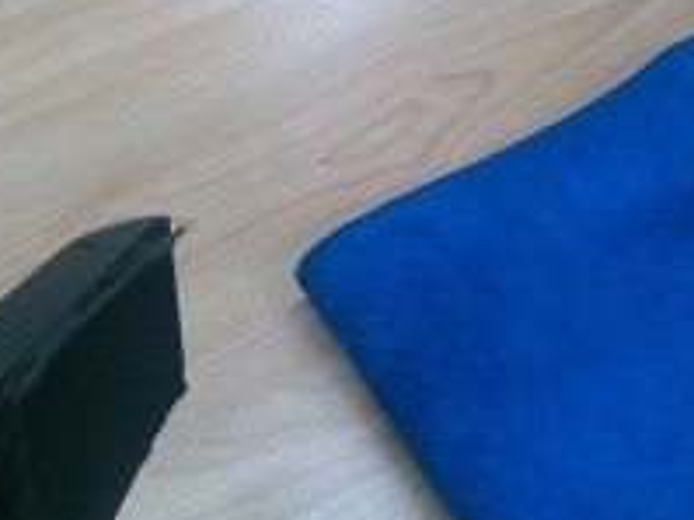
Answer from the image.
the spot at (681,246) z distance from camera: 7.5 in
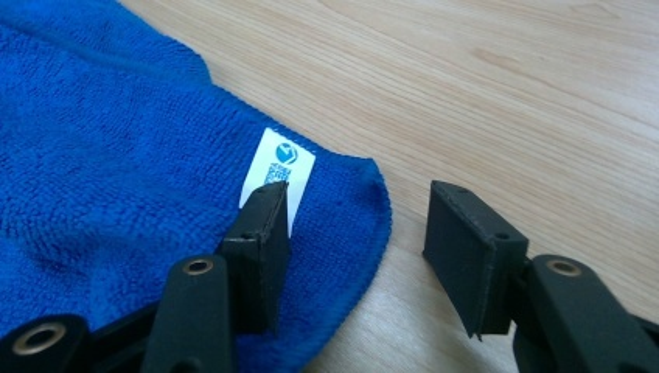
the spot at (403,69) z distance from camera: 6.0 in
